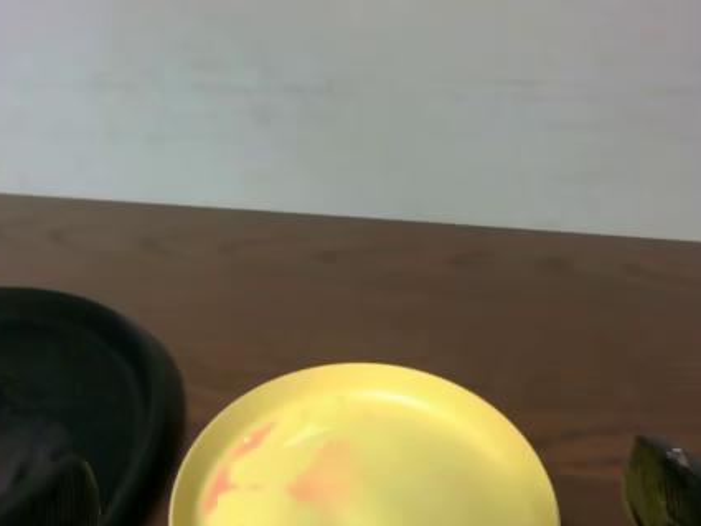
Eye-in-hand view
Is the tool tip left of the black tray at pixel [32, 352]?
no
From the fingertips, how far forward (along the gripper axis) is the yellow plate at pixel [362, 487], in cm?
14.7 centimetres
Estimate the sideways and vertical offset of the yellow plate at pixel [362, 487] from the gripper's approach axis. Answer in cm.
right by 0.8 centimetres; down by 14.2 centimetres
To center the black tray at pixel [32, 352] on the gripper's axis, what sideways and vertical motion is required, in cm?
left by 23.6 centimetres; down by 13.3 centimetres
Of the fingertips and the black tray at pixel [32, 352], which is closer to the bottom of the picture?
the fingertips
